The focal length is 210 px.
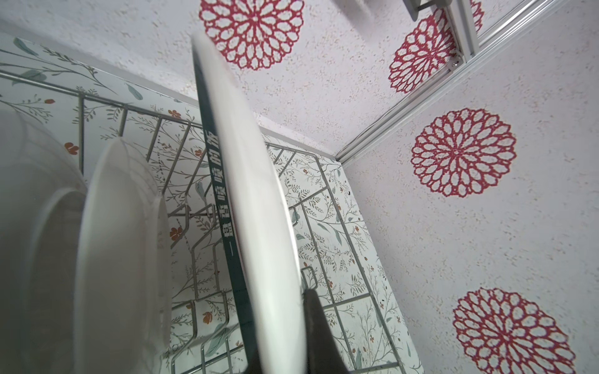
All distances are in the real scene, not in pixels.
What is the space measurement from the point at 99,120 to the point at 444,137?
69.6 cm

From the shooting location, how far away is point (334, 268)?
1.394 feet

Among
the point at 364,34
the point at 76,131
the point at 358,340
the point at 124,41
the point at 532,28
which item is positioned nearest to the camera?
the point at 76,131

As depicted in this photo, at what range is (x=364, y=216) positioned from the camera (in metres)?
0.676

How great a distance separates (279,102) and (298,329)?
1.616 ft

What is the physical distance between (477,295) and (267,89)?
0.629 metres

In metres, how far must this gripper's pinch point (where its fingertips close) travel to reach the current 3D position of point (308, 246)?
0.320

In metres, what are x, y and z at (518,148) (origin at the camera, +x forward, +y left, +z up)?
(0.443, -0.470, 0.068)

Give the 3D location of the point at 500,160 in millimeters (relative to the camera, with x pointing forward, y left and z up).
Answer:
(462, -449, 45)

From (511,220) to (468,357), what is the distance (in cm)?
29.2

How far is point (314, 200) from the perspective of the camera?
19.50 inches

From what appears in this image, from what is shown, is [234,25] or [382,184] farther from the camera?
[382,184]

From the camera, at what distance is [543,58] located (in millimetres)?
434

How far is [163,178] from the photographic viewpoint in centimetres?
28.5

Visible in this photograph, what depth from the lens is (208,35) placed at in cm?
35.1

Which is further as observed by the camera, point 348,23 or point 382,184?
point 382,184

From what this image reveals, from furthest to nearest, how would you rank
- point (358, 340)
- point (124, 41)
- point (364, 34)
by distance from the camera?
1. point (364, 34)
2. point (358, 340)
3. point (124, 41)

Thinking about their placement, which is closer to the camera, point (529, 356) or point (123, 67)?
point (123, 67)

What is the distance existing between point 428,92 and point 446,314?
524 mm

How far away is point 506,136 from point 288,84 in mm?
494

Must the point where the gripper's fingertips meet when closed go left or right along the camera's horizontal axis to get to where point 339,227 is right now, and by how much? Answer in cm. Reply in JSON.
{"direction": "right", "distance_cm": 10.3}

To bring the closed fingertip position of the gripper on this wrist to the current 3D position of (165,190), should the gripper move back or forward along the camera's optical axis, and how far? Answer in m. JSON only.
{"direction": "forward", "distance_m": 0.184}

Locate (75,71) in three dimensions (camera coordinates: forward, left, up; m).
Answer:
(0.277, 0.295, 0.139)

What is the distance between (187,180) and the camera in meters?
0.306

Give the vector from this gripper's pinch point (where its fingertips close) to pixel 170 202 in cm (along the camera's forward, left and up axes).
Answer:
(18.1, 16.6, 2.5)

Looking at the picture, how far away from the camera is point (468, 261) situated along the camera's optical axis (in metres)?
0.477

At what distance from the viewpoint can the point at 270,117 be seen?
21.12 inches
